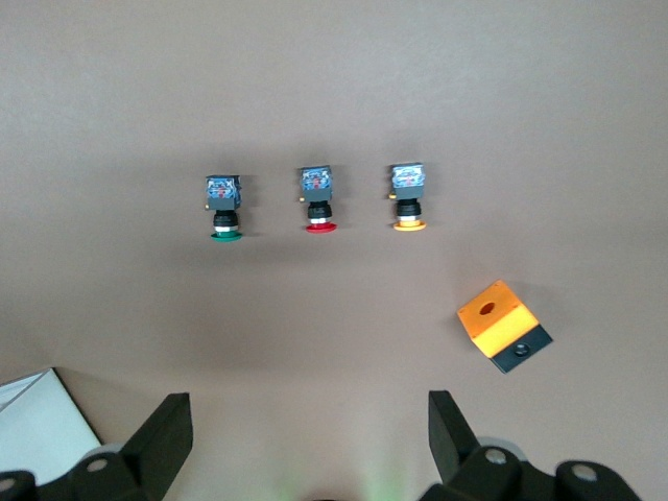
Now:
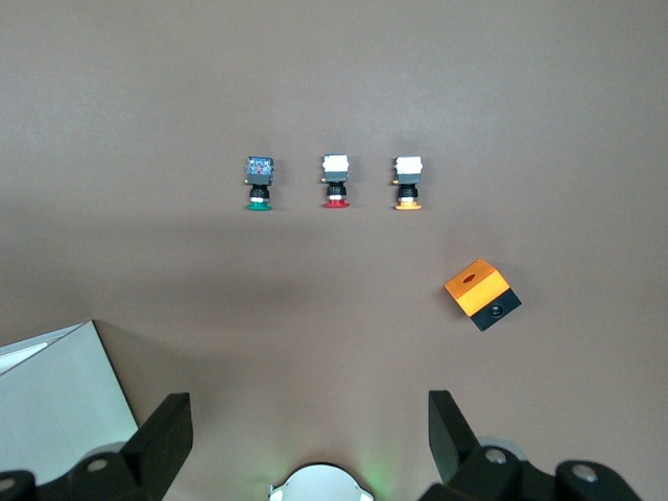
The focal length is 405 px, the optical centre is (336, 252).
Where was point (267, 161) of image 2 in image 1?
[230, 181]
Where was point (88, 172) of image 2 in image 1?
[19, 203]
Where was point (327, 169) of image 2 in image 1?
[305, 187]
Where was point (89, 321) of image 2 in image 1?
[49, 370]
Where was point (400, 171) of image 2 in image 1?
[397, 185]
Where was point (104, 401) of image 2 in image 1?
[74, 460]
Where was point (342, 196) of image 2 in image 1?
[327, 218]
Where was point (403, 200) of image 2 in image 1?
[403, 220]
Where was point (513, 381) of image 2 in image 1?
[539, 412]
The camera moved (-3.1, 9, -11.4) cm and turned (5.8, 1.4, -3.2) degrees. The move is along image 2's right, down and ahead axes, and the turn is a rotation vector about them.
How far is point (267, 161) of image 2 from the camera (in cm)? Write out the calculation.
Same point in image 1: (230, 181)
Lens distortion: small
Corrected for the turn = (230, 181) rotated by (-5.8, -1.4, 3.2) degrees = (224, 216)
Parallax in y = 216 − 161 = 55 px
Pixels from centre = 216 − 252 = -36 px
Depth = (focal length × move down − pixels from centre × move ahead) / parallax = (405 × 9 − (-36) × (-11.4)) / 55 = (3645 − 410.4) / 55 = 3234.6 / 55 = 58.8 cm
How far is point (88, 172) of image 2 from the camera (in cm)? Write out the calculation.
Same point in image 1: (19, 203)
Lens distortion: small
Corrected for the turn = (19, 203) rotated by (-5.8, -1.4, 3.2) degrees = (8, 226)
Parallax in x = 8 − 88 = -80 px
Pixels from centre = 8 − 336 = -328 px
Depth = (focal length × move right − pixels from centre × move ahead) / parallax = (405 × (-3.1) − (-328) × (-11.4)) / (-80) = (-1255.5 − 3739.2) / (-80) = -4994.7 / (-80) = 62.4 cm
